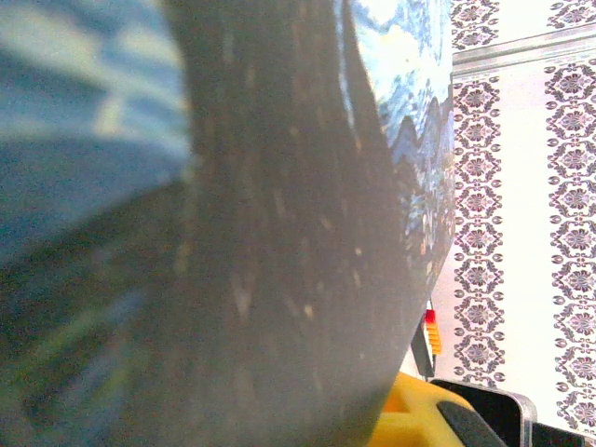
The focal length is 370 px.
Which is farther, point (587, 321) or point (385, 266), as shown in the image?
point (587, 321)

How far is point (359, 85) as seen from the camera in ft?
0.213

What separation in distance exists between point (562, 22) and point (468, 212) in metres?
0.306

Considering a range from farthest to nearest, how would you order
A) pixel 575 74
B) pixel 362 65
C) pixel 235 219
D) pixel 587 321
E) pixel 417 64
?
pixel 575 74 > pixel 587 321 > pixel 417 64 > pixel 362 65 > pixel 235 219

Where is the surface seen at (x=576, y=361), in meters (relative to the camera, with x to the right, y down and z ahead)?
(0.397, 0.188, 0.505)

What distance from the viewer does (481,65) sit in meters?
0.605

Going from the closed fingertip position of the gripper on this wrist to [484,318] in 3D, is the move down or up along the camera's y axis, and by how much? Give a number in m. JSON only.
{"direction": "down", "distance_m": 0.108}

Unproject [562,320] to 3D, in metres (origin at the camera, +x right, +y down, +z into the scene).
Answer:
(0.388, 0.135, 0.519)

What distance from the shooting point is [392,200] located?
76 millimetres

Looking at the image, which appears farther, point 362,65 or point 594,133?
point 594,133

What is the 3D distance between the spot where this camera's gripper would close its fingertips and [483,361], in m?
0.574

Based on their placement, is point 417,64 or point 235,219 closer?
point 235,219

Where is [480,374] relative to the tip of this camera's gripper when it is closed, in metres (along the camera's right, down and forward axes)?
(0.289, 0.193, 0.461)

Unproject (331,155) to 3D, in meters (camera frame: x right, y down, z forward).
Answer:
(0.006, -0.011, 0.058)

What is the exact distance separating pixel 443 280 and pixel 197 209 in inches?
24.58

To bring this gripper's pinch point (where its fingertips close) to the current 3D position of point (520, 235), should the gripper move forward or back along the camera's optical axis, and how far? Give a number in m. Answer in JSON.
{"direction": "forward", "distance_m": 0.467}

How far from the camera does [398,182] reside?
7.8cm

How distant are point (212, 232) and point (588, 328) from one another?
0.642 m

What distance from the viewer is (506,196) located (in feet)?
1.895

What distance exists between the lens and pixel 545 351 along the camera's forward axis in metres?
0.523

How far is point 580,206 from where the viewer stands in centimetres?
53.0

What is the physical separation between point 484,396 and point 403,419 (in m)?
0.133

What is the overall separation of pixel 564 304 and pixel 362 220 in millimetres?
604

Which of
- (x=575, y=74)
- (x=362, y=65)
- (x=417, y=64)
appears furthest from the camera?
(x=575, y=74)

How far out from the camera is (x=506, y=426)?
0.152 m

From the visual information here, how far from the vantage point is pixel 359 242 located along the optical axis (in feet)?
0.212

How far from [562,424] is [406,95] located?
0.626m
